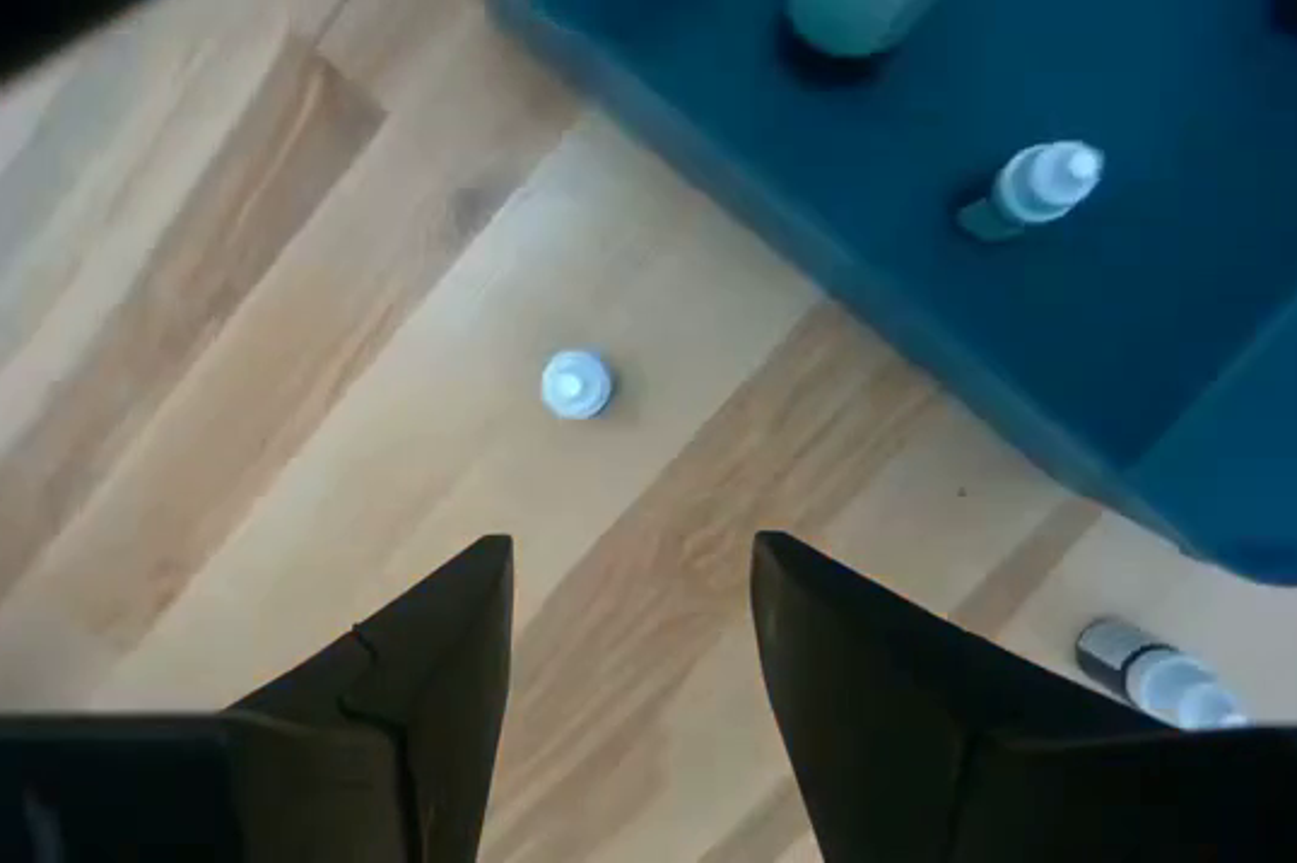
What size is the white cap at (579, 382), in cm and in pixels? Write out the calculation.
True size ≈ 1.8 cm
Endpoints: (579, 350), (579, 418)
Size in the image = 418 − 350 = 68 px
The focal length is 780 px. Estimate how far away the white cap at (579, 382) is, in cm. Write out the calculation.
Distance from the camera = focal length × true size ÷ size in the image = 780 × 1.8 ÷ 68 = 20.6 cm
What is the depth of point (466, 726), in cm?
7.8
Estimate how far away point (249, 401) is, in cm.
24.7
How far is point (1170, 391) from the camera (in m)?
0.22
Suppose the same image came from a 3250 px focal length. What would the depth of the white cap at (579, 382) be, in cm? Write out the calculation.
Distance from the camera = focal length × true size ÷ size in the image = 3250 × 1.8 ÷ 68 = 86.0 cm
